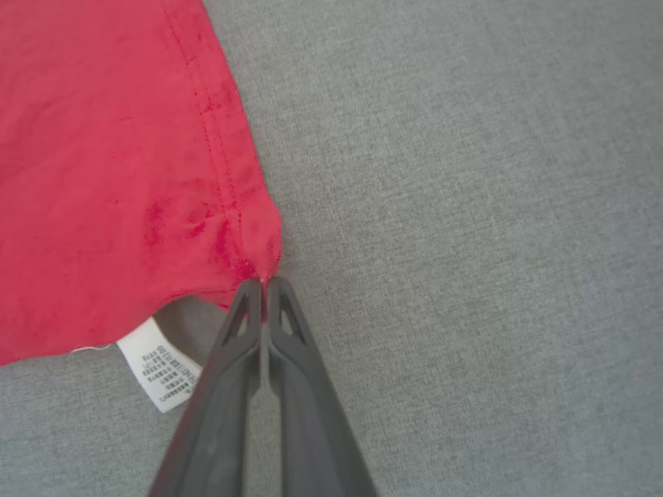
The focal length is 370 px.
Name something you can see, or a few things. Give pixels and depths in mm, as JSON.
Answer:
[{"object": "white care label", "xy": [160, 370], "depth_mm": 116}]

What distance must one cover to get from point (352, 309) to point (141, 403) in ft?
0.28

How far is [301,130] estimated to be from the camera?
150mm

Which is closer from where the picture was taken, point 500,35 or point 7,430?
point 7,430

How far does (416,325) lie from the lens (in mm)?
133

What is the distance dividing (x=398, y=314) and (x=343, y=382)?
31 mm

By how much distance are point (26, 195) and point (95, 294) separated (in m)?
0.05

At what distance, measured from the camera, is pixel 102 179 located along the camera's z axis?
0.13m

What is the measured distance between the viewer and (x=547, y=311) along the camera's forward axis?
0.14 metres

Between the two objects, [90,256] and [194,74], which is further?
[194,74]

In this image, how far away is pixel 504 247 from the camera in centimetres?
14.1

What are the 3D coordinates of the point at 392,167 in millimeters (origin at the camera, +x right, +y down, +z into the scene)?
(23, -31, 147)

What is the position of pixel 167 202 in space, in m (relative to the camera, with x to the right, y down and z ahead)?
(-0.062, -0.018, 0.132)

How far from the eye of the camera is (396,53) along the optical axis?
16.3 cm

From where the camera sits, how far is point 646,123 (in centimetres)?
15.7

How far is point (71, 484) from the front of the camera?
112mm

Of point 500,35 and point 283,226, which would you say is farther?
point 500,35
